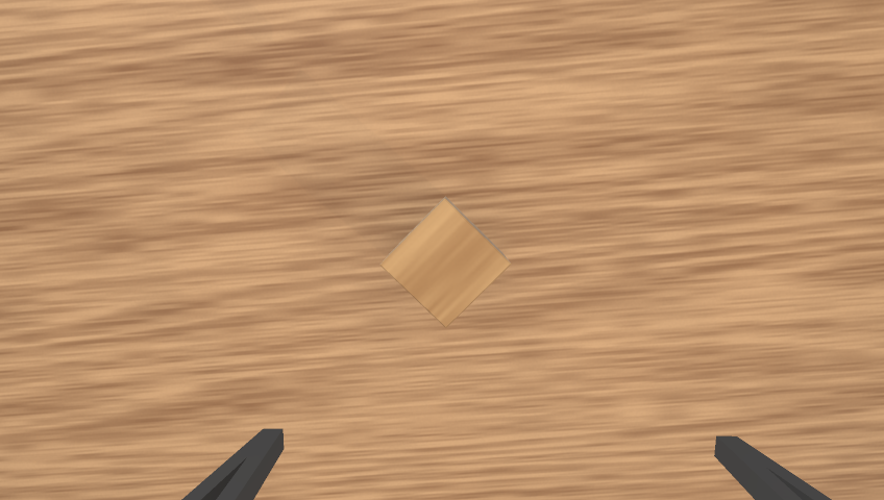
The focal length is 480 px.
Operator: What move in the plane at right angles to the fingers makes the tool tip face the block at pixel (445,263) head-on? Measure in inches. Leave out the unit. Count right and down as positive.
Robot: -0.4, -1.1
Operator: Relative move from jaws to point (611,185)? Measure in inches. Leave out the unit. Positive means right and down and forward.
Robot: +1.6, -1.9, +2.4
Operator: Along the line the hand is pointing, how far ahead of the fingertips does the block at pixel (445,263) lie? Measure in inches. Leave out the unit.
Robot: 1.4
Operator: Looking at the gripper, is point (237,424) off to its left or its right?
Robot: left
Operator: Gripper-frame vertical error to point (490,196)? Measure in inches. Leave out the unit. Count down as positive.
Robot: -1.8
